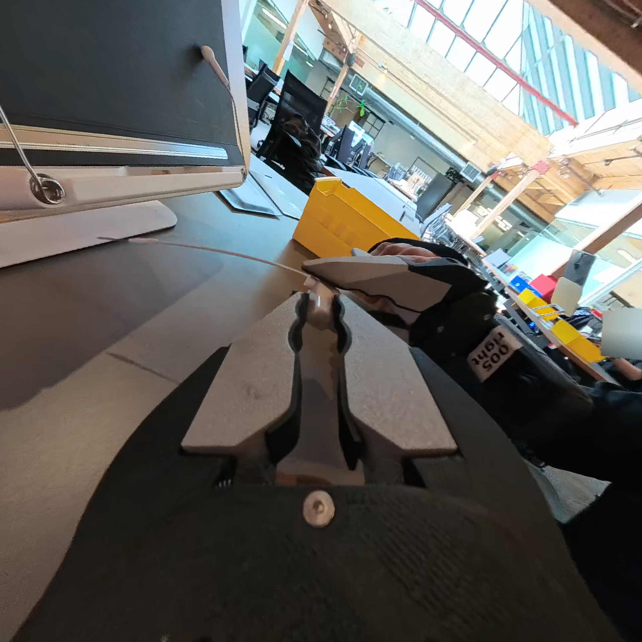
(1) Estimate, in the real 3D scene, the distance from the yellow bin seen at (340,222) to the point at (611,209).
Solution: ~257.9 inches
(2) The tabletop seen at (104,399) vs the yellow bin seen at (340,222): is the first one nearer the camera?
Solution: yes
(3) Find the distance between the point at (594,9) and the camera.
Solution: ~105.9 inches
(4) Compute the depth of the point at (133,106) in camera coordinates.
Solution: ~6.4 inches
(5) The point at (30,191) or the point at (611,209), which one's closer?
Solution: the point at (30,191)
